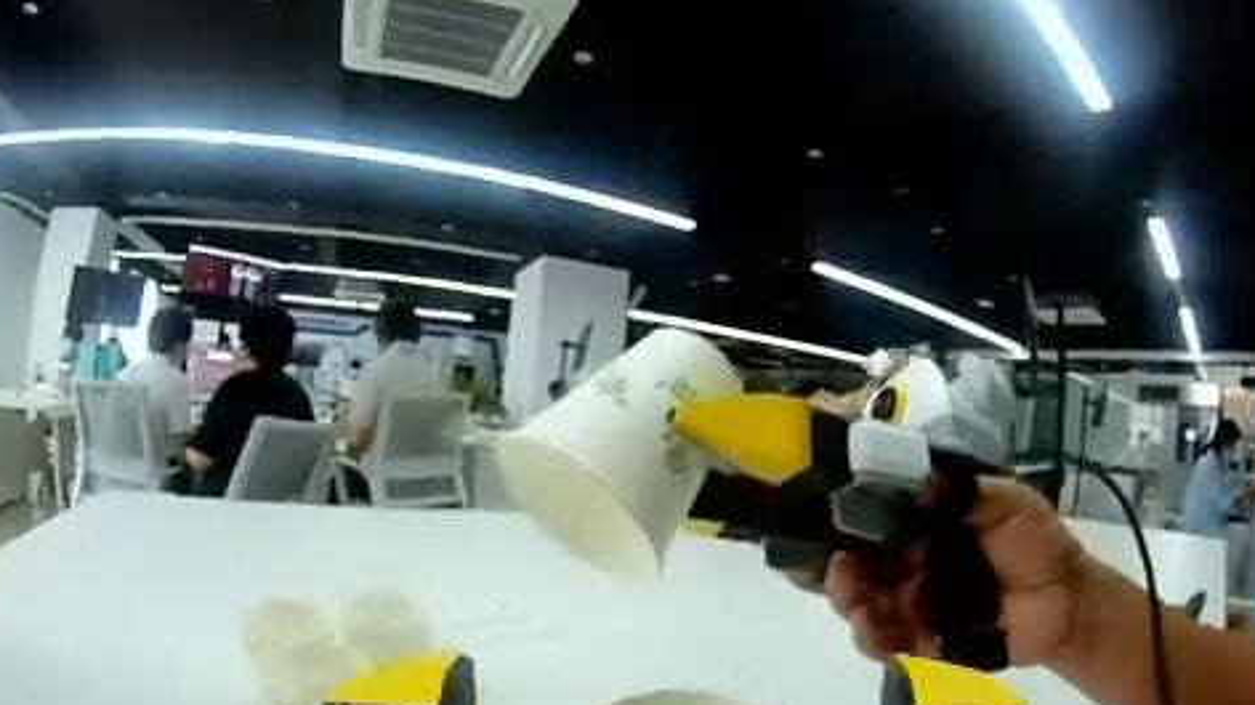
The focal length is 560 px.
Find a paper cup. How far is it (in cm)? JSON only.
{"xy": [604, 474], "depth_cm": 17.9}
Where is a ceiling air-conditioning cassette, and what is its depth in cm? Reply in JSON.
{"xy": [426, 19], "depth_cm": 182.9}
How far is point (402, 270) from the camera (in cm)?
516.9
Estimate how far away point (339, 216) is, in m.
4.53
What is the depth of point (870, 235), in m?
4.21
